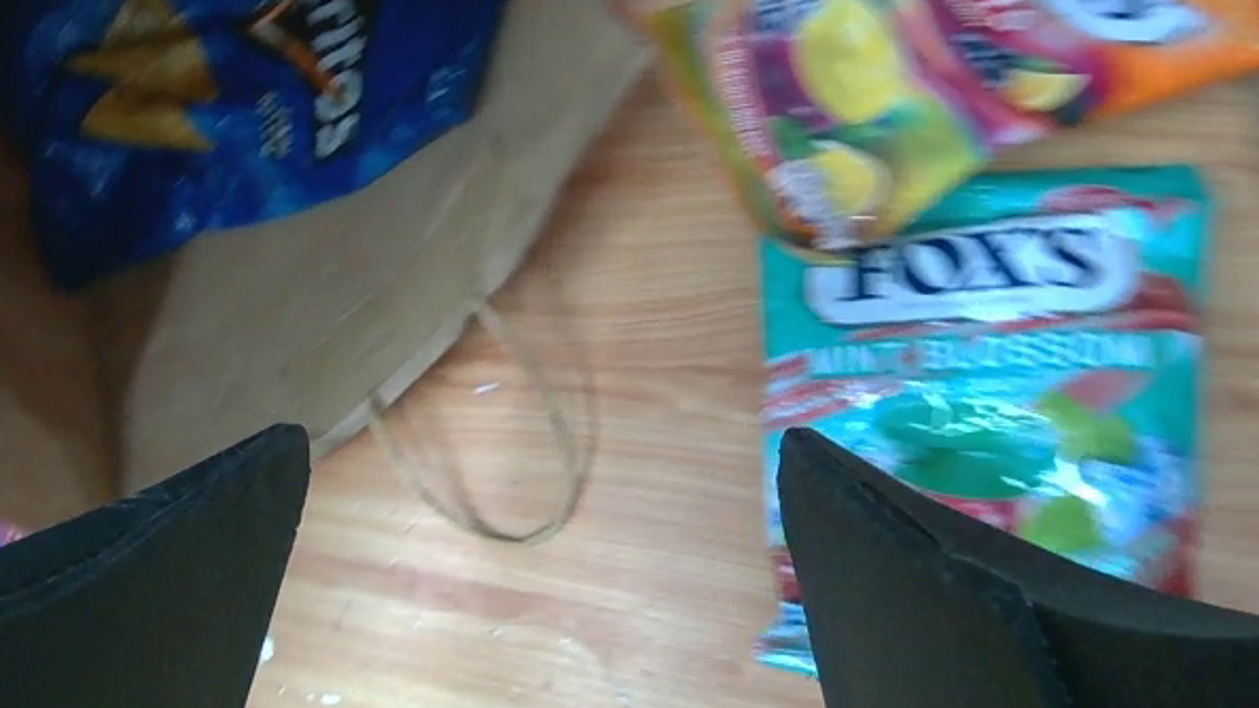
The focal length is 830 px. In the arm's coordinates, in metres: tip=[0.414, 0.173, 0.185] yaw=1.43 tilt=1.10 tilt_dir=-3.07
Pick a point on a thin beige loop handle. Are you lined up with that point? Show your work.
Thin beige loop handle: pixel (465, 514)
Going straight down, the gripper lands at: (733, 474)
Error right in the picture: about -0.112 m
Error up in the picture: about -0.015 m
Picture right, in the arm's axes = (cos(yaw), sin(yaw)) = (cos(1.43), sin(1.43)) = (0.140, 0.990)
Picture up, in the arm's axes = (-sin(yaw), cos(yaw)) = (-0.990, 0.140)
Move = error right * picture right + error up * picture up = -0.112 * (0.140, 0.990) + (-0.015) * (-0.990, 0.140) = (-0.001, -0.113) m
Goal = tip + move = (0.414, 0.173) + (-0.001, -0.113) = (0.413, 0.060) m
Length of the move = sqrt((-0.001)^2 + (-0.113)^2) = 0.113 m
Lined up (within 0.02 m)? 0.113 >= 0.02, so no
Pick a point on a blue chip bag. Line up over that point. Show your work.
Blue chip bag: pixel (280, 26)
Going straight down, the gripper lands at: (733, 474)
Error right in the picture: about -0.212 m
Error up in the picture: about 0.220 m
Picture right, in the arm's axes = (cos(yaw), sin(yaw)) = (cos(1.43), sin(1.43)) = (0.140, 0.990)
Picture up, in the arm's axes = (-sin(yaw), cos(yaw)) = (-0.990, 0.140)
Move = error right * picture right + error up * picture up = -0.212 * (0.140, 0.990) + 0.220 * (-0.990, 0.140) = (-0.247, -0.179) m
Goal = tip + move = (0.414, 0.173) + (-0.247, -0.179) = (0.167, -0.006) m
Length of the move = sqrt((-0.247)^2 + (-0.179)^2) = 0.305 m
Lined up before the move (within 0.02 m)? 0.305 >= 0.02, so no
